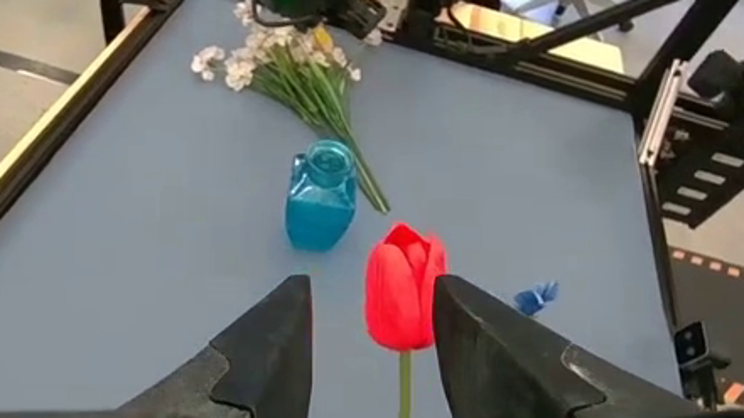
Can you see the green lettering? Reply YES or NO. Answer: NO
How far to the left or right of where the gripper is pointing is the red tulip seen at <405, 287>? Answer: 20 mm right to line up with the red tulip seen at <405, 287>.
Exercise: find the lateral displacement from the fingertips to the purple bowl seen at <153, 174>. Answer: The camera can't see the purple bowl from here.
